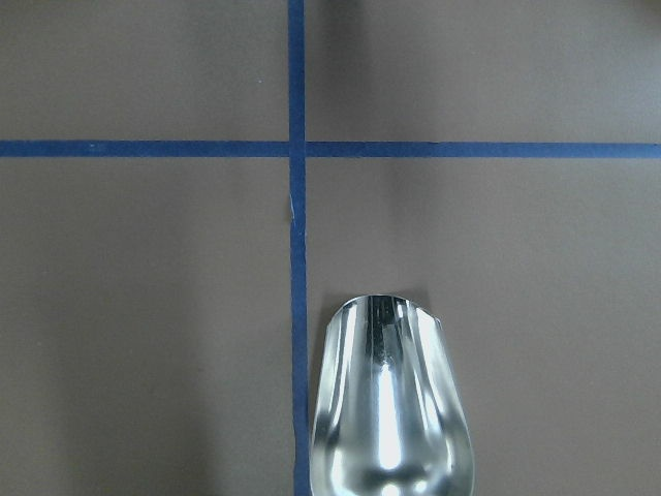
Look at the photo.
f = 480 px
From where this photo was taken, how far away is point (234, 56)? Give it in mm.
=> 296
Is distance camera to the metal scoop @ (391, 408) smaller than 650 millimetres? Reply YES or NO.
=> YES
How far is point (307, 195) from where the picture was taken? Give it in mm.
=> 305
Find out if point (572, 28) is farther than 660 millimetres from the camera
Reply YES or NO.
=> NO
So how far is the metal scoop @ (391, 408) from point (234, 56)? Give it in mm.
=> 242
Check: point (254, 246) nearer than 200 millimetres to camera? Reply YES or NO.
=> NO
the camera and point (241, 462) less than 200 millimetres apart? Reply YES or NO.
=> NO
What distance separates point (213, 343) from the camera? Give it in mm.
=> 303
